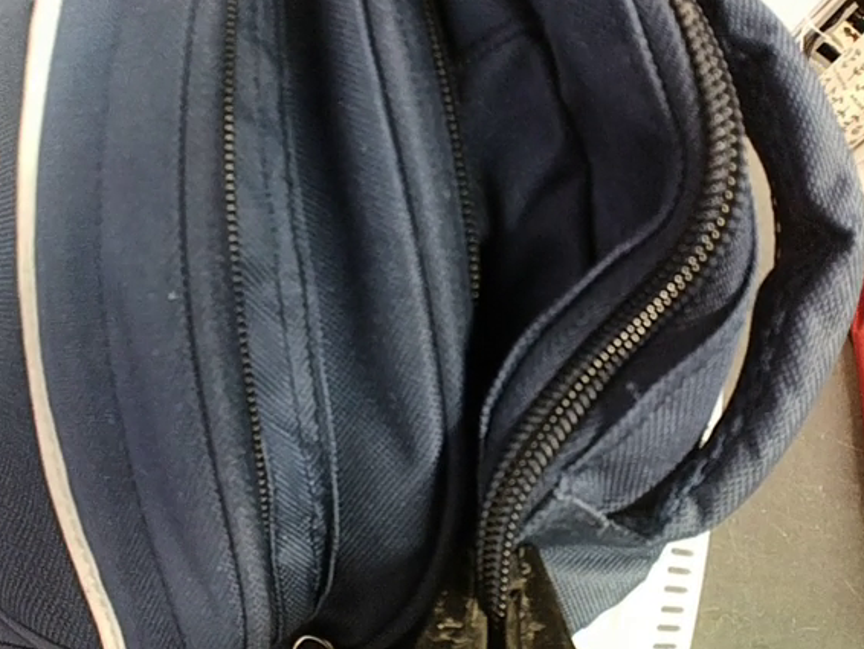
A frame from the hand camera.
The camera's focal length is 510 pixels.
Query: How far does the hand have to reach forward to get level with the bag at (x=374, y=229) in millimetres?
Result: 18 mm.
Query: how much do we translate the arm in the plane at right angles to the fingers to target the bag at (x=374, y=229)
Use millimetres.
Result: 21 mm left, then 63 mm up.
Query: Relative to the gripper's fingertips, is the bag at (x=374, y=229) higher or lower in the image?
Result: Higher.
